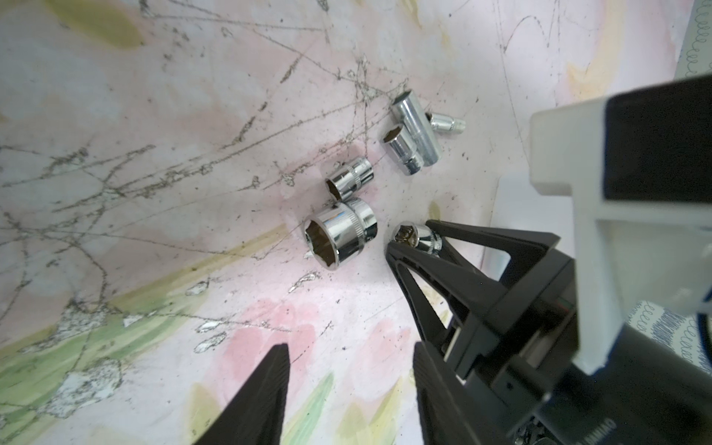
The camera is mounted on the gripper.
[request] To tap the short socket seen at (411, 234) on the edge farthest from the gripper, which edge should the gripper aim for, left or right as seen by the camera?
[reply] right
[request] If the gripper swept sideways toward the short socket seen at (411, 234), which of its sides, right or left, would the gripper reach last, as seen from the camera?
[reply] right
